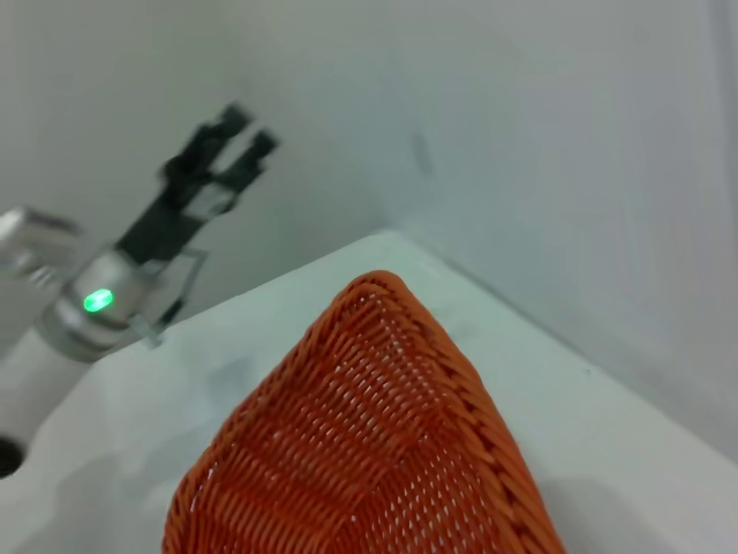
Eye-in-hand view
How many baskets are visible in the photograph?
There is one basket visible.
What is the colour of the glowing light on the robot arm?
Bright green
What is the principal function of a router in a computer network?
A router forwards data packets between different computer networks.
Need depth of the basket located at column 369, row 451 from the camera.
Roughly 491 millimetres
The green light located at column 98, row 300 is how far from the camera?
Roughly 489 millimetres
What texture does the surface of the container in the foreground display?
A woven, wicker-like texture
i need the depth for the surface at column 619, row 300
Roughly 482 millimetres
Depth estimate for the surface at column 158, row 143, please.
Roughly 980 millimetres
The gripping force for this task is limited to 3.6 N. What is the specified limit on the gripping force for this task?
3.6 N
